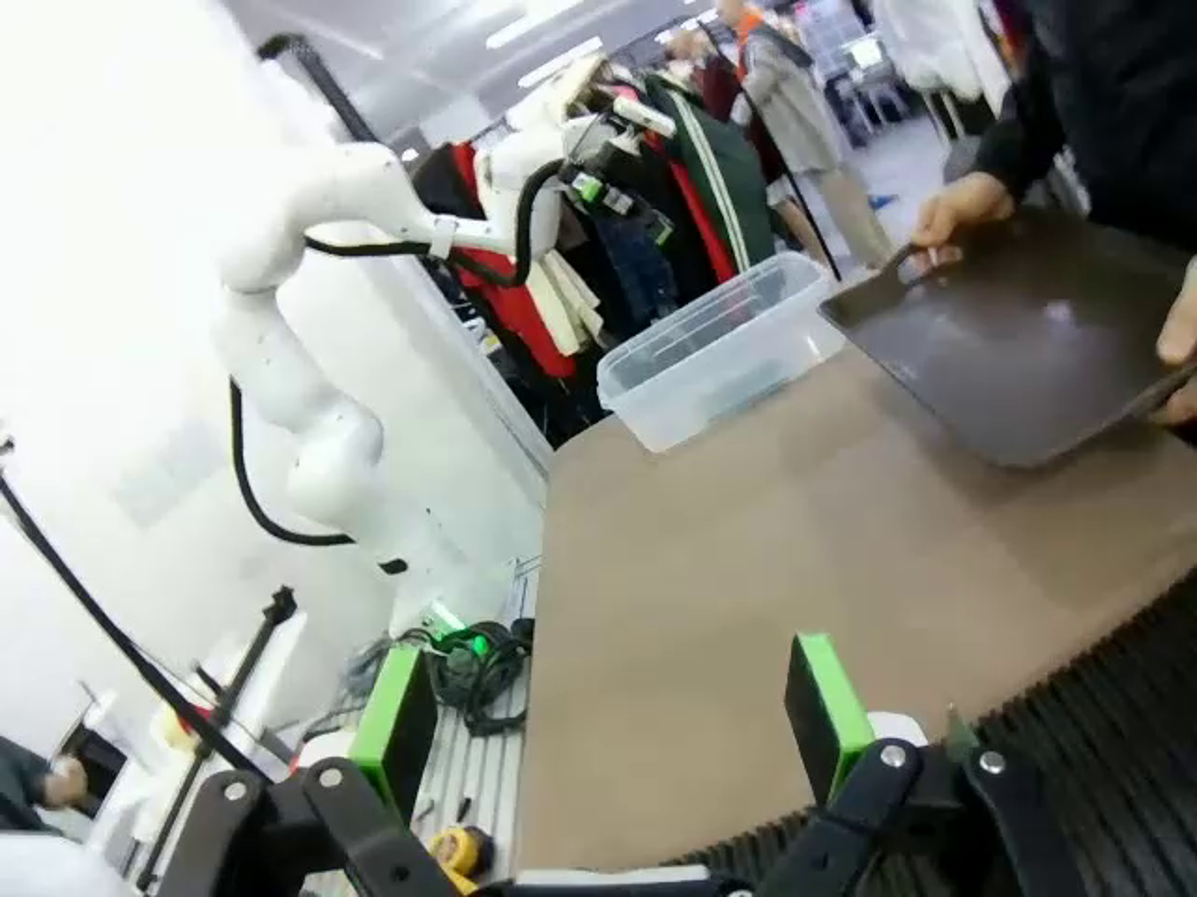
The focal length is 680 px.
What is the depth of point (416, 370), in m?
1.97
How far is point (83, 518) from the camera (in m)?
1.86
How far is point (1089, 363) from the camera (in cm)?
41.5
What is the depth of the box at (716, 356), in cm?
82.7
